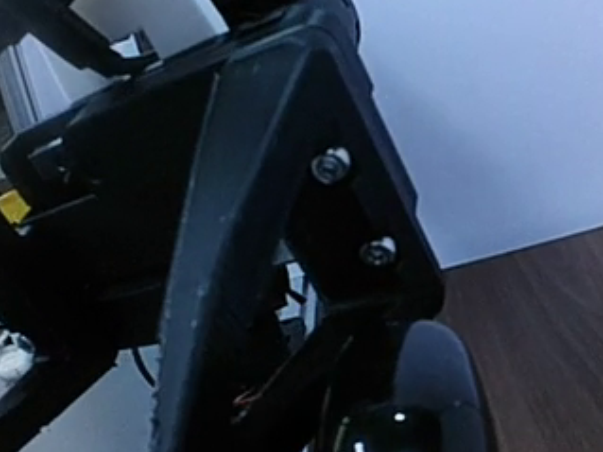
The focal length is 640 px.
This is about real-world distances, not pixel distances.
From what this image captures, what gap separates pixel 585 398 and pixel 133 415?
0.418 m

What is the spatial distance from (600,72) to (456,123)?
0.185m

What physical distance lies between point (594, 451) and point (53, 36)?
1.351 feet

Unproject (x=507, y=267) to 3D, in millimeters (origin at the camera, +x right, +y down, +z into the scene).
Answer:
(223, 47, 673)

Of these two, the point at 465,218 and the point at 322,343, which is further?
the point at 465,218

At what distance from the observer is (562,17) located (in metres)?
0.659

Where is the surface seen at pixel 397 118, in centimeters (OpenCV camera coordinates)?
(10.8, -12.1, 71.0)

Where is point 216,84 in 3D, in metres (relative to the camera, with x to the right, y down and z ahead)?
(-0.015, -0.025, 0.112)

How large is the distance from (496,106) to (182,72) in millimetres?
632

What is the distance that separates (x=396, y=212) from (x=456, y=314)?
523 mm

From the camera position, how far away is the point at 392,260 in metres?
0.124

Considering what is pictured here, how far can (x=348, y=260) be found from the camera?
0.124 meters

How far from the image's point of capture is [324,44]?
105mm

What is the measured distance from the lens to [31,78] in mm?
716

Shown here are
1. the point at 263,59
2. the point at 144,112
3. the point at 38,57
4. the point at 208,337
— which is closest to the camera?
the point at 208,337

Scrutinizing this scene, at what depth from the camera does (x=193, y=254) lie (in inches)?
3.65

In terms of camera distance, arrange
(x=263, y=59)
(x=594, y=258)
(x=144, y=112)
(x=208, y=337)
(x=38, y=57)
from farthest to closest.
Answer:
(x=38, y=57) > (x=594, y=258) > (x=144, y=112) > (x=263, y=59) > (x=208, y=337)

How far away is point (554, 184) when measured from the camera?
2.386 feet

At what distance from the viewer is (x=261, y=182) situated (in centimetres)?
9.6

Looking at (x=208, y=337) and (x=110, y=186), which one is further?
(x=110, y=186)

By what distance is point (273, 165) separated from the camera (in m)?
0.098

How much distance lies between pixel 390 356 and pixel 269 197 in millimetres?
30
